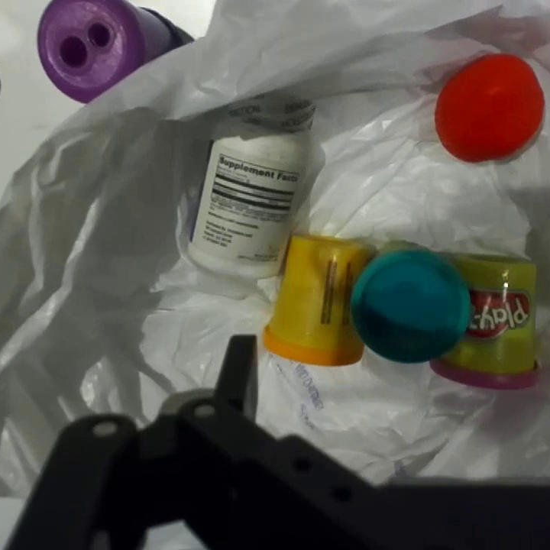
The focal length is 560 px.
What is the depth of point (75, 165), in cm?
21.3
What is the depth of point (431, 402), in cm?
30.1
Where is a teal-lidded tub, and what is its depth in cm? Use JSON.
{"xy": [410, 305], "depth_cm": 24.3}
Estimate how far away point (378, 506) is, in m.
0.08
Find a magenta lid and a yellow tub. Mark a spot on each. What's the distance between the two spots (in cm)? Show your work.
Magenta lid: at (486, 376), depth ~ 25.3 cm
Yellow tub: at (321, 294), depth ~ 25.9 cm
Offset across the image ~ 8.3 cm
Depth offset = 25.9 - 25.3 = 0.6 cm
Distance = sqrt(offset across the image**2 + depth offset**2) = sqrt(8.3**2 + 0.6**2) = 8.3 cm
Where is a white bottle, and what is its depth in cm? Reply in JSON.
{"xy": [247, 205], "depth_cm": 24.5}
